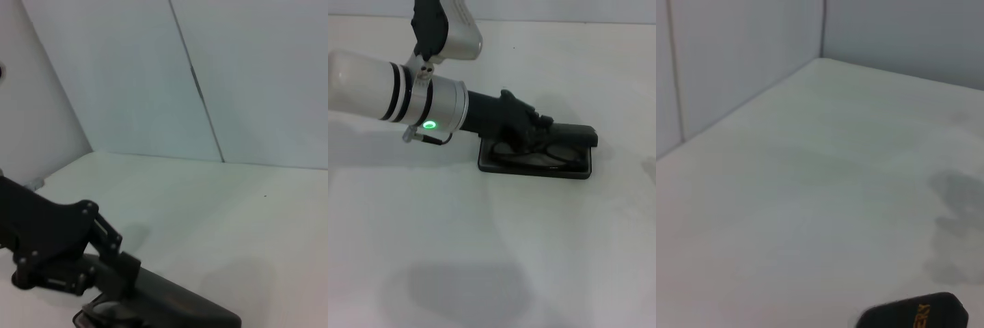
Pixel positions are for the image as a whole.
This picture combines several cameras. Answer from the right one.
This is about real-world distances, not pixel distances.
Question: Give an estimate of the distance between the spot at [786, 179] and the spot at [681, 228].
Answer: 0.110 m

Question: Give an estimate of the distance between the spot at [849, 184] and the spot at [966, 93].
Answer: 0.328 m

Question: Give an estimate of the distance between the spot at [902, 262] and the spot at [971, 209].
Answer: 0.107 m

